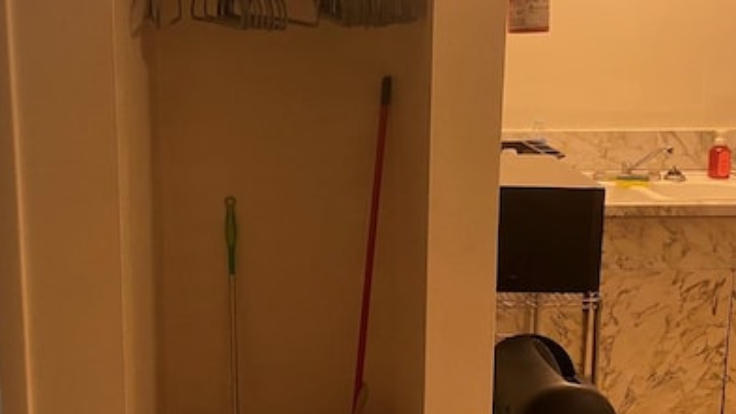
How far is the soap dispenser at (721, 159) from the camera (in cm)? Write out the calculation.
Endpoints: (721, 134), (718, 180)
True span ≈ 16.2 cm
Span in the image = √((721 - 718)² + (180 - 134)²) = 46 px
Focal length ≈ 970 px
Distance = focal length × true span / span in the image = 970 × 16.2 / 46 = 341.6 cm
